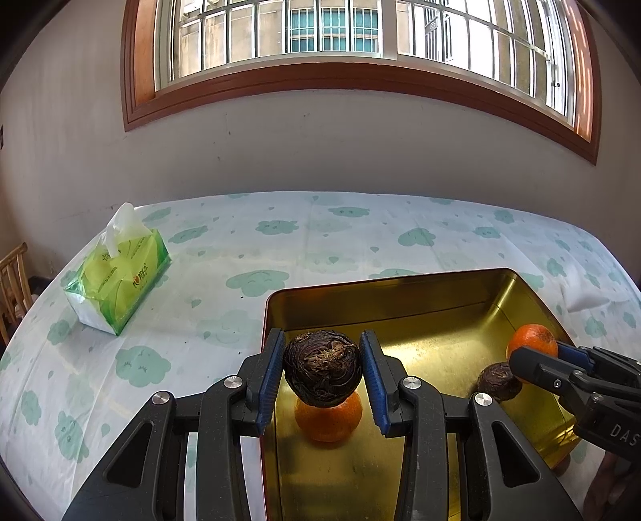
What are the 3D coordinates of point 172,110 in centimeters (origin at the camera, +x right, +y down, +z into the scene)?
(-39.7, -42.8, 45.8)

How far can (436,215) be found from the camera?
400mm

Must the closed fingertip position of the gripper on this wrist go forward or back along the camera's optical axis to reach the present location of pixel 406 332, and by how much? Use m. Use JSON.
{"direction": "forward", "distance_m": 0.074}

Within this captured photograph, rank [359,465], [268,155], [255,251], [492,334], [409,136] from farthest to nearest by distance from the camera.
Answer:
[268,155]
[409,136]
[255,251]
[492,334]
[359,465]

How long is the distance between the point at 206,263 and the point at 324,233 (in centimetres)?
16.6

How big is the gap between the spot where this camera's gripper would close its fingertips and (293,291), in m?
0.058

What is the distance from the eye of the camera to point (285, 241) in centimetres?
33.0

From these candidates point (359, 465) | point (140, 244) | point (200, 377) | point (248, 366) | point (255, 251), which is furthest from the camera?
point (255, 251)

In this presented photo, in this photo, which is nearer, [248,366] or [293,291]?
[248,366]

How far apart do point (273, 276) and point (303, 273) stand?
3.3 centimetres

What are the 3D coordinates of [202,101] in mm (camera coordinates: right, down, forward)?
(-299, -423, 452)

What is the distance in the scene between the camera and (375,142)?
508 millimetres

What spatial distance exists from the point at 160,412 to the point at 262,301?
0.183 m

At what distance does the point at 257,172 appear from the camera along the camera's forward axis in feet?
1.879

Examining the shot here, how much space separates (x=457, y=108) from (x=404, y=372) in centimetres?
61.8

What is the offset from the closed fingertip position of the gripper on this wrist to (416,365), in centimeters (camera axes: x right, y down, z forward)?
(7.6, 4.1, 4.7)

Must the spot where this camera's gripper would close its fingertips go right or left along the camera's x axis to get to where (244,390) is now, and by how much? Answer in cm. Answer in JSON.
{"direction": "left", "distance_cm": 2.7}

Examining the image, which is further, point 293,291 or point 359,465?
point 293,291

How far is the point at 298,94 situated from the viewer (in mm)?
453

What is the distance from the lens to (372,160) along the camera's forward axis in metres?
0.535

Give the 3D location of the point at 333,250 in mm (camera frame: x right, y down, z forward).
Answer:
(15, -26, 310)

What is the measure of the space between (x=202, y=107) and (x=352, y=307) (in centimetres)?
61.3

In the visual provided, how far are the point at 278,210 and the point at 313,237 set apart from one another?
11.2 centimetres

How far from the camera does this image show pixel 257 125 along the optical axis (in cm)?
50.1

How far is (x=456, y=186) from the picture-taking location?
54.2cm

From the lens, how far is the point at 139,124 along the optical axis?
469mm

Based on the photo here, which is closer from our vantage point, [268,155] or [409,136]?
[409,136]
